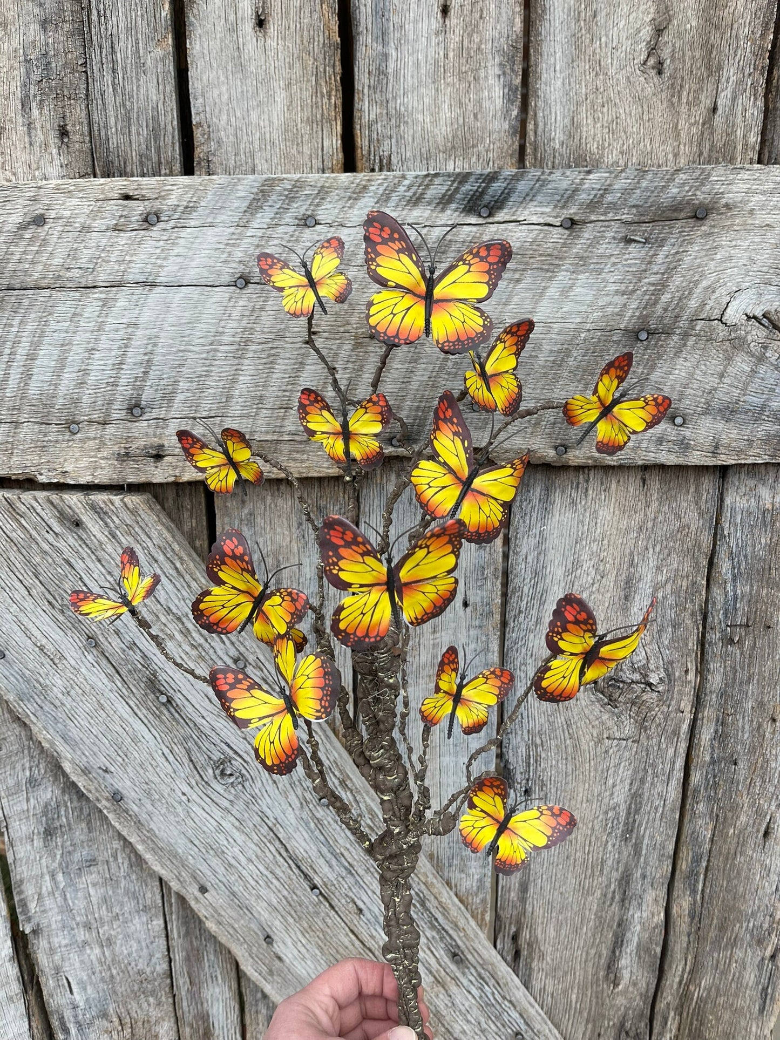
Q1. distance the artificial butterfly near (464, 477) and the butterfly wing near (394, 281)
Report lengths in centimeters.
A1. 14.7 centimeters.

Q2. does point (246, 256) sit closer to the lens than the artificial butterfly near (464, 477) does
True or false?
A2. False.

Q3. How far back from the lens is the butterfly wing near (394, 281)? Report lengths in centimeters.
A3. 64.9 centimeters.

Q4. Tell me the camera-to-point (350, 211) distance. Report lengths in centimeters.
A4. 92.9 centimeters.

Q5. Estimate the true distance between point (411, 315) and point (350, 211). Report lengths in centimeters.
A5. 32.9 centimeters.

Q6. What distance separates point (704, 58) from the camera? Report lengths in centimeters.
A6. 94.0 centimeters.

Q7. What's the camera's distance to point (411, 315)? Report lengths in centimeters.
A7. 65.1 centimeters.

